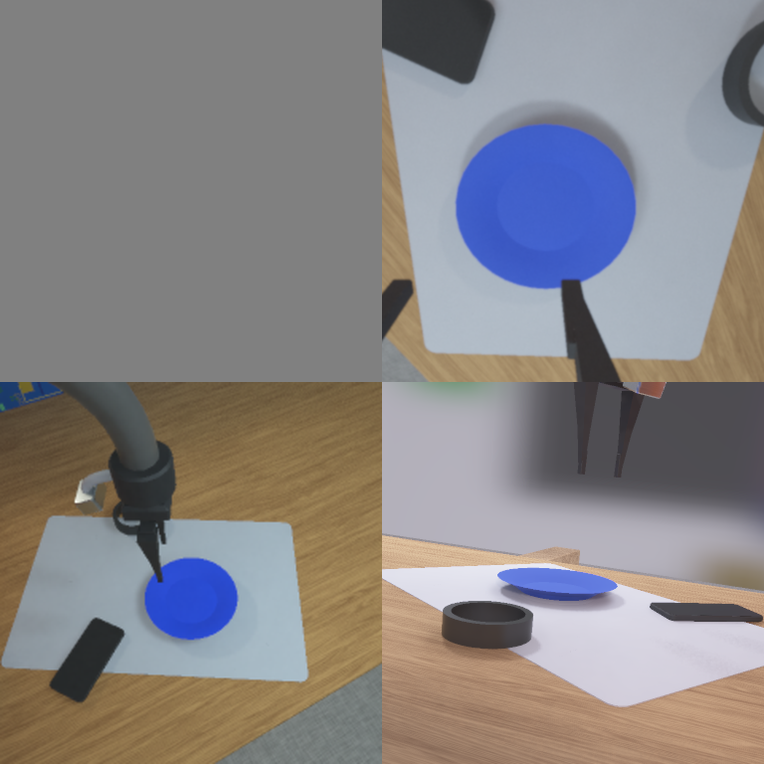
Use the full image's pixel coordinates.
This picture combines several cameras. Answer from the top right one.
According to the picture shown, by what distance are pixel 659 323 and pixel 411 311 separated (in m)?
0.304

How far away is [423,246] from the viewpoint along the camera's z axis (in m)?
0.301

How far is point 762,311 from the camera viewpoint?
37.2 cm

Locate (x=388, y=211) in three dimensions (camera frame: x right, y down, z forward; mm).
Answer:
(-196, 22, 284)

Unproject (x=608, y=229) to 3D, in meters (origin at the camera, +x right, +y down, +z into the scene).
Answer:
(0.035, 0.039, 0.299)

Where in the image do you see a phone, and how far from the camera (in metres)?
(399, 6), 0.215 metres

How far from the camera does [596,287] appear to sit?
0.339m

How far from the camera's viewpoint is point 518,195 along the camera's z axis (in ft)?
0.939

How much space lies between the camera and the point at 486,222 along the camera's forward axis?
11.29 inches

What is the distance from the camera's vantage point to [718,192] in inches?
12.16

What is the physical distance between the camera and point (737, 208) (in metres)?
0.318

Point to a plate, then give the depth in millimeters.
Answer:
(545, 206), 293 millimeters

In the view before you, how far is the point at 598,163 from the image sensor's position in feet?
0.892

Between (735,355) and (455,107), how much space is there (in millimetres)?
451
